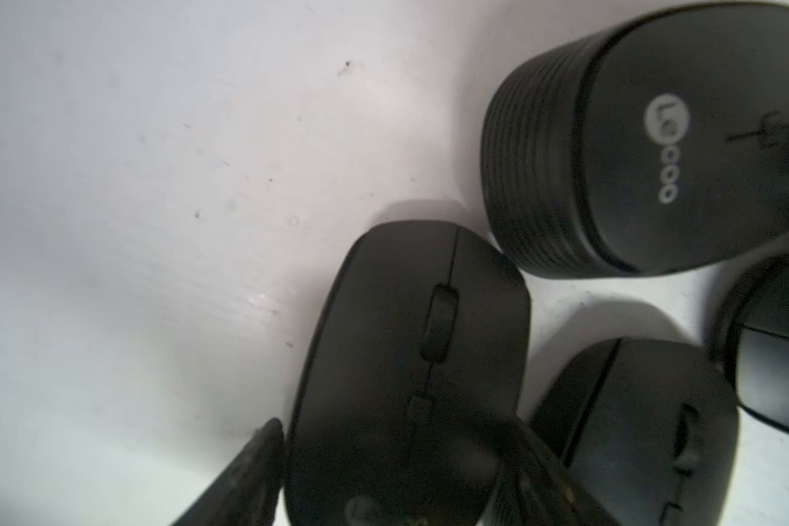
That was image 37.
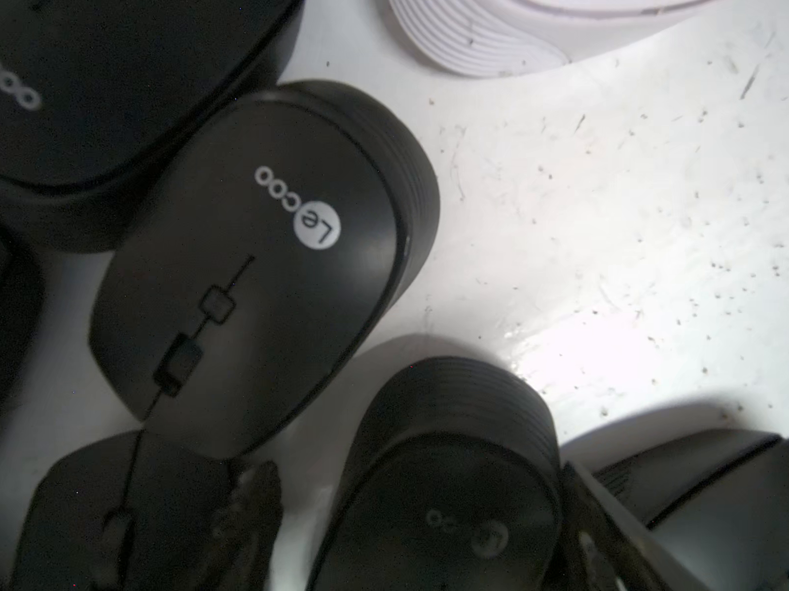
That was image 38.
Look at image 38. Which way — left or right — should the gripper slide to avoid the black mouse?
right
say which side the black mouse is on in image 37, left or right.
right
